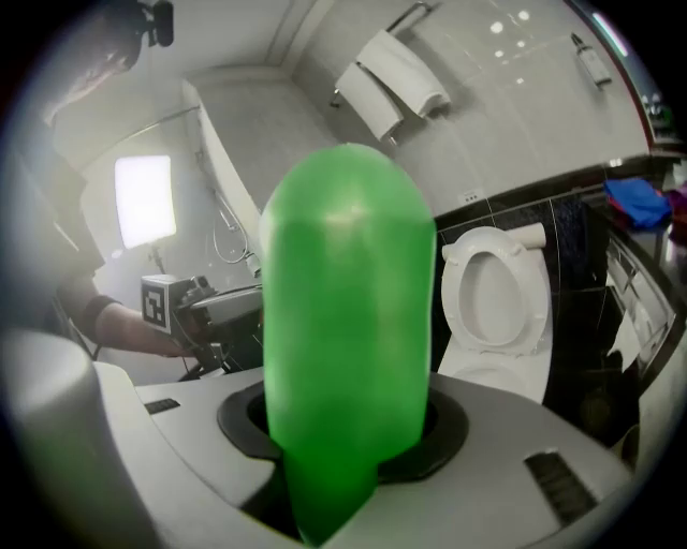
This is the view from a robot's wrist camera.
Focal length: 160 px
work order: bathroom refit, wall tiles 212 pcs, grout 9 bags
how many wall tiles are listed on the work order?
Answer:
212 pcs
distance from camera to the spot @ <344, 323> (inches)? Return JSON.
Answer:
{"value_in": 2.2}
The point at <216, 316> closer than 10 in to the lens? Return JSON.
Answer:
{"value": true}
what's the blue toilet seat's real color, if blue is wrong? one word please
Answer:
white
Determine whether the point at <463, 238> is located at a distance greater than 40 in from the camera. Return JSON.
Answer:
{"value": false}
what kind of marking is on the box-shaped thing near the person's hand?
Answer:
a black and white square marker
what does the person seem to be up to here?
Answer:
someone seems to be using or recording with a hand-held gripper in a bathroom.
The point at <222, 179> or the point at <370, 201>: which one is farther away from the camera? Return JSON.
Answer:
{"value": "point at <222, 179>"}
